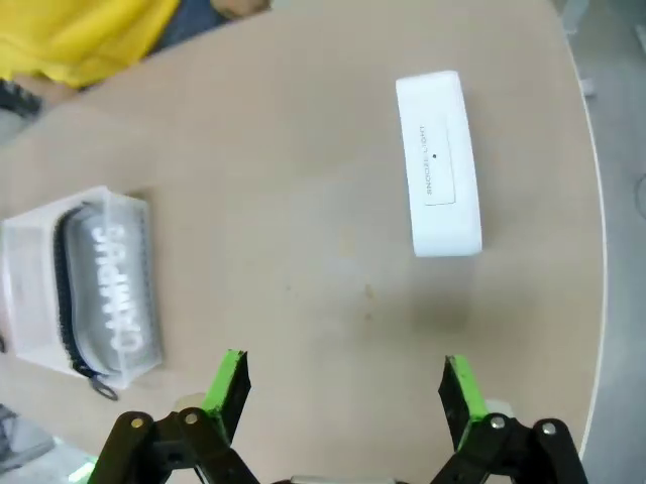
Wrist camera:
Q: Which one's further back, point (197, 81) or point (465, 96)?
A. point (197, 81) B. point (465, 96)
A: A
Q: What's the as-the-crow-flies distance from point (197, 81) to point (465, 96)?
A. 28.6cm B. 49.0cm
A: A
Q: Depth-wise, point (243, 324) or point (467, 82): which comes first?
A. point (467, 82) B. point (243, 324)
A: A
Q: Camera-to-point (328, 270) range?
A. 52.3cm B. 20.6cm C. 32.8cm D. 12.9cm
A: C
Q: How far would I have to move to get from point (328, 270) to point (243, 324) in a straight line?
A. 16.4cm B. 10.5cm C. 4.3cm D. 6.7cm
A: B
